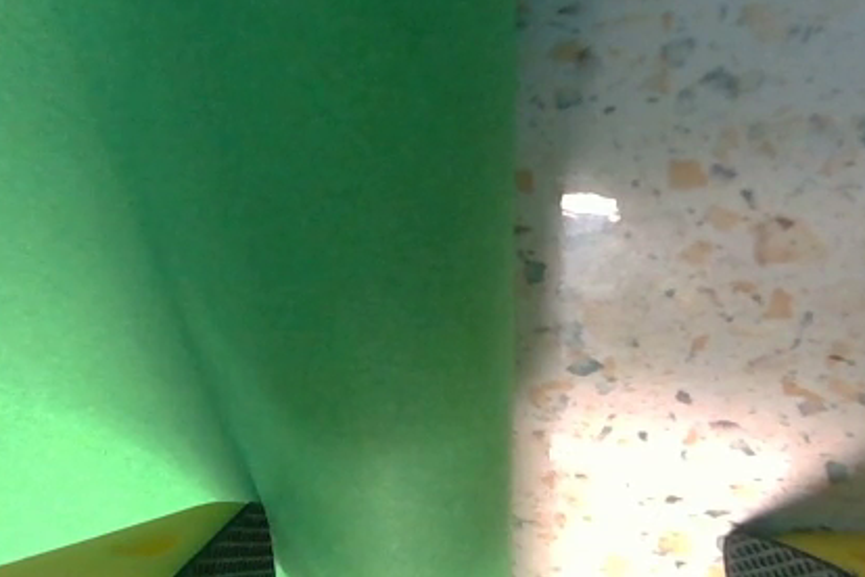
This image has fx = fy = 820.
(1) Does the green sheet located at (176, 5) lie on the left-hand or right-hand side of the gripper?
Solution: Left!
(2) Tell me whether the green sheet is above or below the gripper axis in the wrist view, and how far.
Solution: Looks like 0.060 meters up.
